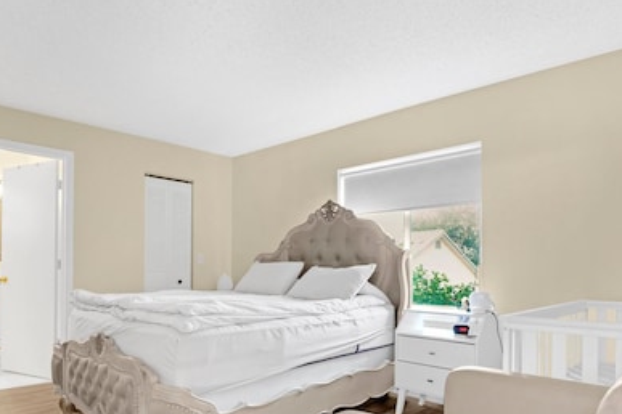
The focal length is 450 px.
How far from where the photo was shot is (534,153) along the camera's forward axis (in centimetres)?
356

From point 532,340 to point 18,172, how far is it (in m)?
4.68

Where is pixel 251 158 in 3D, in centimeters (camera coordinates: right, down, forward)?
(-76, -58, 563)

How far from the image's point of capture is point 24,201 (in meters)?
4.29

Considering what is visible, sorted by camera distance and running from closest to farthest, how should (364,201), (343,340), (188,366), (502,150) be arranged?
(188,366) < (343,340) < (502,150) < (364,201)

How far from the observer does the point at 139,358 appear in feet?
7.33

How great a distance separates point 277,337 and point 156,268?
2.85 m

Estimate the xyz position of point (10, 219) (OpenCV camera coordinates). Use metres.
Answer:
(-3.12, 0.13, 4.37)

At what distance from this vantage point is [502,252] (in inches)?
142

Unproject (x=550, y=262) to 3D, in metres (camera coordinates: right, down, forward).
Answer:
(1.70, 0.42, 3.38)

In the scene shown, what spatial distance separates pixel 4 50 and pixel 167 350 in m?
2.32

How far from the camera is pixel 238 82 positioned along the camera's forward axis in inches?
140

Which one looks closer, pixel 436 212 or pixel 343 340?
pixel 343 340

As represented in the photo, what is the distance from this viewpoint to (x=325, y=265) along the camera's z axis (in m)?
4.37

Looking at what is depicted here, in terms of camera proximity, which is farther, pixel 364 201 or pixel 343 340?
pixel 364 201

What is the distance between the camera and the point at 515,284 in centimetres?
352

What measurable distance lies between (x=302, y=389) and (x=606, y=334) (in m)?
1.55

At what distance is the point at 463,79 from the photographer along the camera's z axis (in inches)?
145

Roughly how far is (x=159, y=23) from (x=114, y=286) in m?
2.86

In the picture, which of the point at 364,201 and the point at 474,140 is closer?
the point at 474,140

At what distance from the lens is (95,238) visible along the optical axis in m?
4.36

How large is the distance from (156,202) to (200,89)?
182cm

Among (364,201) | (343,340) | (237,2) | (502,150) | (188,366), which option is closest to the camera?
(188,366)
